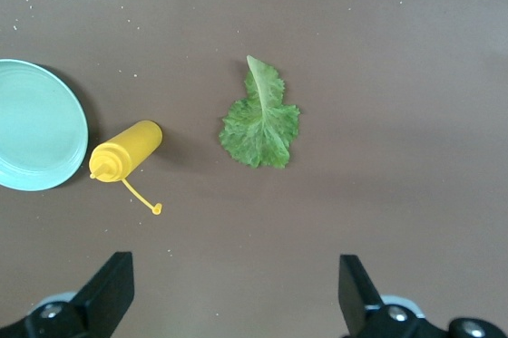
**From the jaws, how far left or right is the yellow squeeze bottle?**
left 15.0 cm

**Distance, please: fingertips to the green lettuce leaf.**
35.9 cm

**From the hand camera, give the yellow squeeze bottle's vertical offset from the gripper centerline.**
up 0.9 cm

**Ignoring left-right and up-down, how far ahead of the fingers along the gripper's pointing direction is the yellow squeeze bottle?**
23.5 cm

